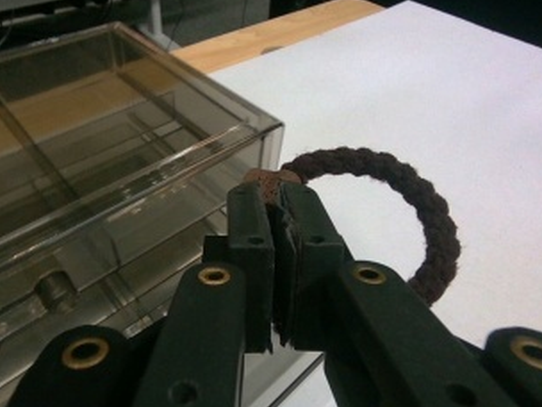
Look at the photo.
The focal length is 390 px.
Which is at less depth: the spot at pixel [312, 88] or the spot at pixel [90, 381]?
spot at pixel [90, 381]
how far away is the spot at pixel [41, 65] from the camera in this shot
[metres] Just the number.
0.20
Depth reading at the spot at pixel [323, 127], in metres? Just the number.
0.34
